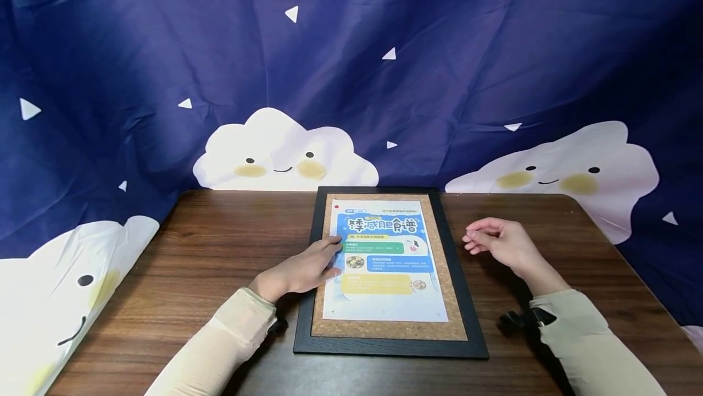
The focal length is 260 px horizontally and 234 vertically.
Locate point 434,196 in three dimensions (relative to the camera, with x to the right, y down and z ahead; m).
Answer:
(0.223, -0.003, 0.654)

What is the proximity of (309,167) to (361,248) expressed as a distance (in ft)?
0.843

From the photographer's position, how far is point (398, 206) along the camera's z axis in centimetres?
63.2

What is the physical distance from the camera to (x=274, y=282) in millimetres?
403

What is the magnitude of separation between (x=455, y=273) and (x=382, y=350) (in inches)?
8.15

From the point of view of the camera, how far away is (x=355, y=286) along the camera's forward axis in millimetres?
495

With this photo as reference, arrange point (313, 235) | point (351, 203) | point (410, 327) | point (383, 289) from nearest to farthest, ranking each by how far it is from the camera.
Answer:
point (410, 327), point (383, 289), point (313, 235), point (351, 203)

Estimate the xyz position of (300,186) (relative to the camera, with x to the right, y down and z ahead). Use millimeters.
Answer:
(-119, -32, 700)

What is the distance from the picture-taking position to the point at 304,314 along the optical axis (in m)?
0.459

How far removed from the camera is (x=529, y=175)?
612 mm

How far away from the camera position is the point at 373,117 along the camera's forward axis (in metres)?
0.543

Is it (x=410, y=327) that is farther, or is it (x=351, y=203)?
(x=351, y=203)

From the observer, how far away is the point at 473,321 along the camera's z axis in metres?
0.442

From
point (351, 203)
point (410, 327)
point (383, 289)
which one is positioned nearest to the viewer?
point (410, 327)

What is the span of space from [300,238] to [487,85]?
1.588 feet

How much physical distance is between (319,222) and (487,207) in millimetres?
426

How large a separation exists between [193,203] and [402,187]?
21.87 inches

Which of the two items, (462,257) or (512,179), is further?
(512,179)

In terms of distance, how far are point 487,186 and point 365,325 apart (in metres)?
0.470

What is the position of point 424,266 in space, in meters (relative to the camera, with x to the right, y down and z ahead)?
(0.157, 0.150, 0.519)

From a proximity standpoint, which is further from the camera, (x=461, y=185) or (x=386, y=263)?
(x=461, y=185)

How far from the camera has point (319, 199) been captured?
0.659 meters

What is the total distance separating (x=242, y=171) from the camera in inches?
25.11
